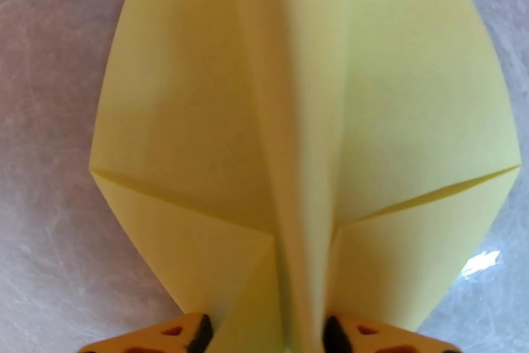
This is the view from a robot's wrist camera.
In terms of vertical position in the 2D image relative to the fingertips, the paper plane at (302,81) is further up.
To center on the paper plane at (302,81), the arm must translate right.
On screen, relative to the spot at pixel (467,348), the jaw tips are higher.
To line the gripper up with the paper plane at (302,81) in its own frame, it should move 15 millimeters to the right and 62 millimeters up.
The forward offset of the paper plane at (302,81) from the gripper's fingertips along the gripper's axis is 15 millimeters.
